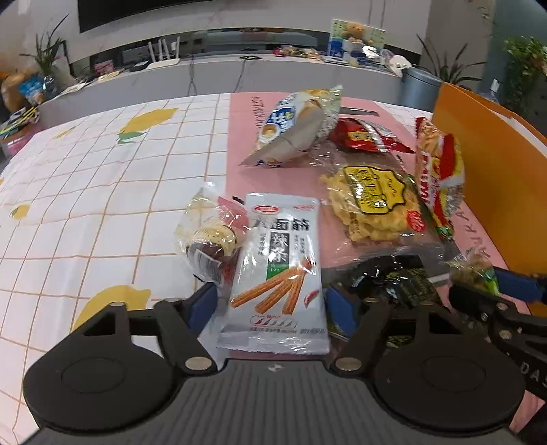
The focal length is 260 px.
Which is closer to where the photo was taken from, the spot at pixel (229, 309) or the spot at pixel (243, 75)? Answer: the spot at pixel (229, 309)
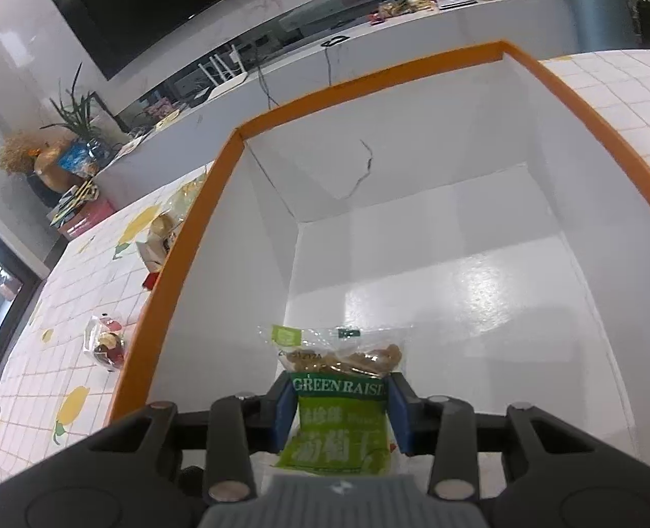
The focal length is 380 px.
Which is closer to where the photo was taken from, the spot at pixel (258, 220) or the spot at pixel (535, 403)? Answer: the spot at pixel (535, 403)
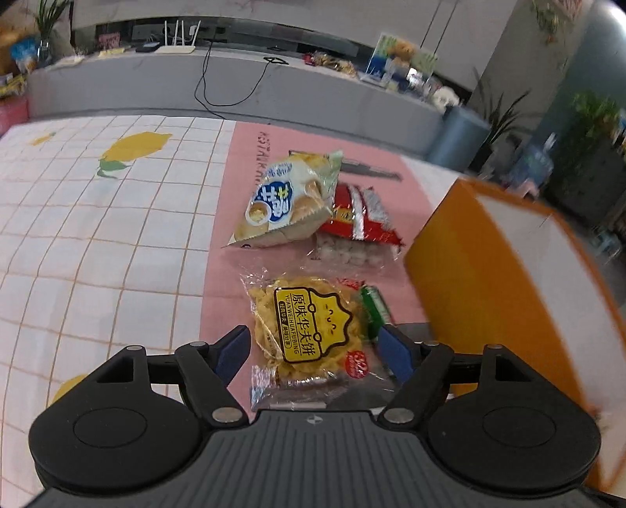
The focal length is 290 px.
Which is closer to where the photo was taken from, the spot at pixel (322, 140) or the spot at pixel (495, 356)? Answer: the spot at pixel (495, 356)
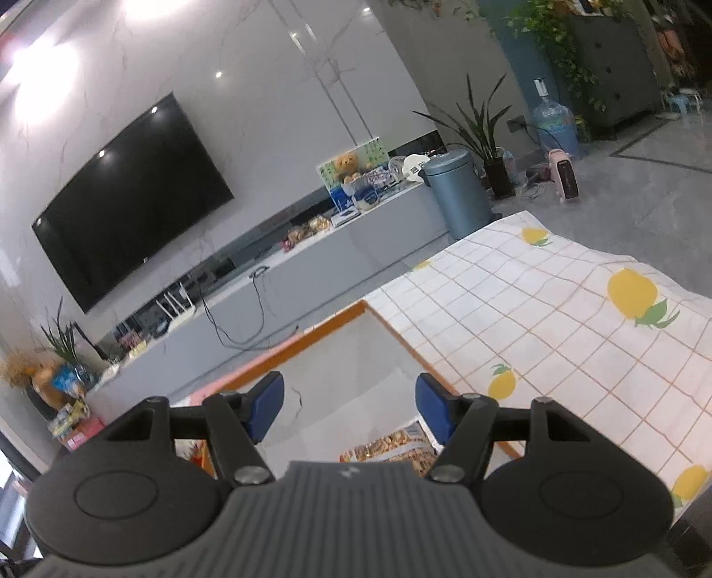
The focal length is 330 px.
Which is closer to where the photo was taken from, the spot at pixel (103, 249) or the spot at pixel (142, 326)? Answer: the spot at pixel (103, 249)
